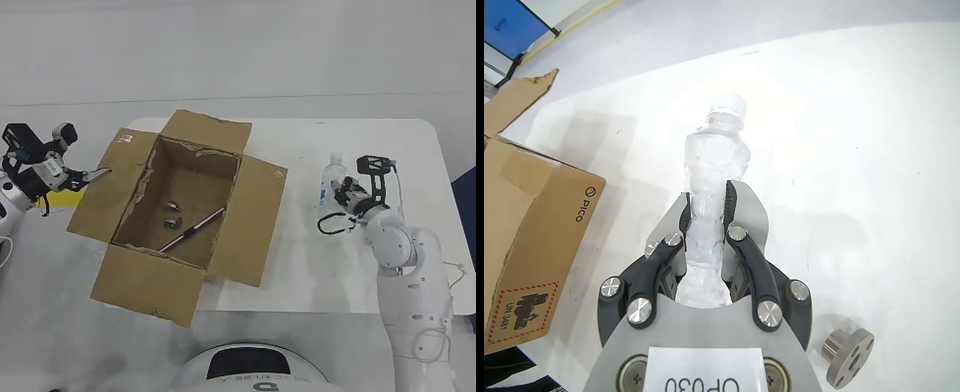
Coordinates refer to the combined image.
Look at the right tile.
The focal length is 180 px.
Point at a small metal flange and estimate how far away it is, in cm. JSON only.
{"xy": [847, 352], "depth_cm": 12.8}
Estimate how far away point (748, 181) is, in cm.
23.4
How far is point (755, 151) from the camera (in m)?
0.239
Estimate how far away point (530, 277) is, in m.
0.257
